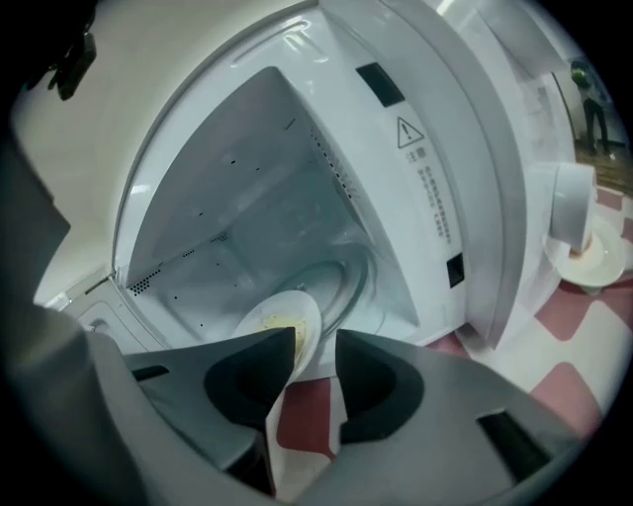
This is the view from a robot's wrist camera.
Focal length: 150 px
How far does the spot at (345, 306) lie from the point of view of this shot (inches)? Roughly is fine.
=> 6 inches
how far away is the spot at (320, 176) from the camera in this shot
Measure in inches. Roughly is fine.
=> 11 inches
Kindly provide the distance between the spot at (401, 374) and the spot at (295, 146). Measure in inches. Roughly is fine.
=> 9 inches
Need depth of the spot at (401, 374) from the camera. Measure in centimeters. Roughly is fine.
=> 4 centimeters
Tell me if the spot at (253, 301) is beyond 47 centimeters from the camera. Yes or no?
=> no
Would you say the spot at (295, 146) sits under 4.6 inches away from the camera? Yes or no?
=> no
